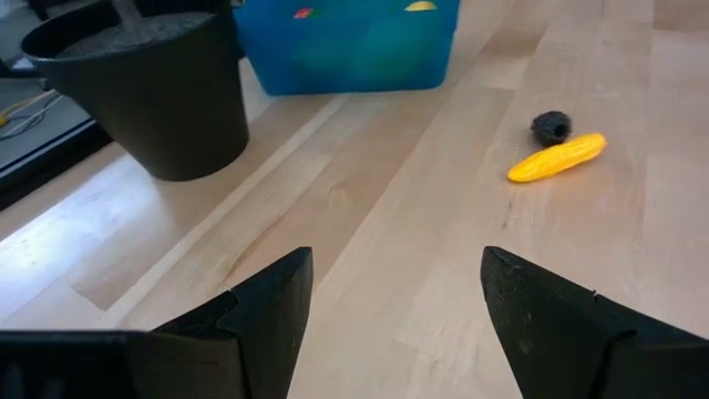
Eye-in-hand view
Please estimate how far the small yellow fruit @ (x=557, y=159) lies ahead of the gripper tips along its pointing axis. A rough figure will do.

5 inches

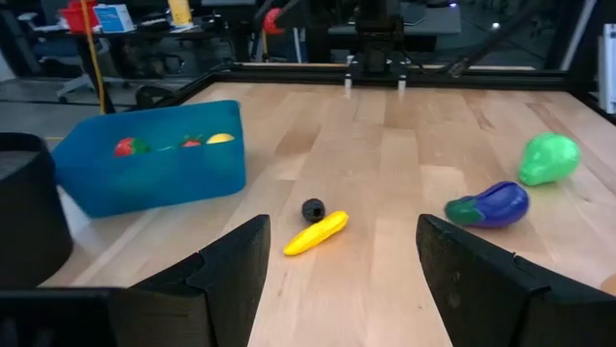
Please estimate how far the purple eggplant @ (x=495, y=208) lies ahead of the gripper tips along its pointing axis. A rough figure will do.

6 inches

